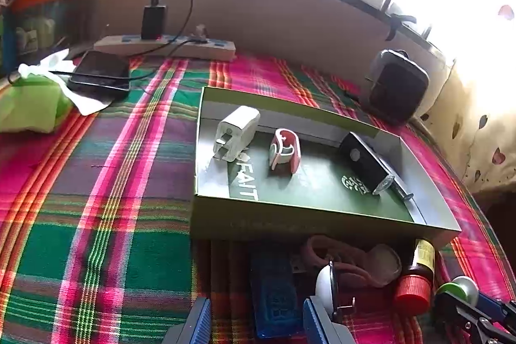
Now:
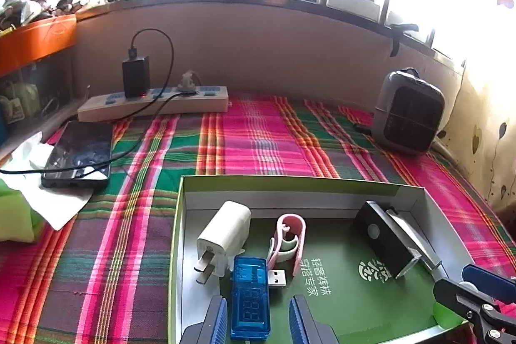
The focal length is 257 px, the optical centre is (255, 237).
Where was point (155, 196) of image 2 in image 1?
[172, 105]
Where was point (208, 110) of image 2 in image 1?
[215, 58]
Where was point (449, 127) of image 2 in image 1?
[432, 112]
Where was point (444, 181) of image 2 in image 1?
[420, 149]
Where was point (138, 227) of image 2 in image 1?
[157, 124]
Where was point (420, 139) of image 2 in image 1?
[402, 111]
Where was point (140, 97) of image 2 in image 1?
[155, 39]
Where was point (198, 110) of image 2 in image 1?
[206, 57]
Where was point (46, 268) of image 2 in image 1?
[64, 150]
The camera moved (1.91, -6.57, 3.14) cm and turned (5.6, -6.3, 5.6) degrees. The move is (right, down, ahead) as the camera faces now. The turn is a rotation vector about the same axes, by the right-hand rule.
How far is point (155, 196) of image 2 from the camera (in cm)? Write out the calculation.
In image 1: (172, 105)
Lens distortion: too large to triangulate
Depth by eye ≈ 21.6 cm
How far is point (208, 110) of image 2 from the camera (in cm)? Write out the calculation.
In image 1: (215, 58)
Lens distortion: too large to triangulate
Depth by eye ≈ 36.0 cm
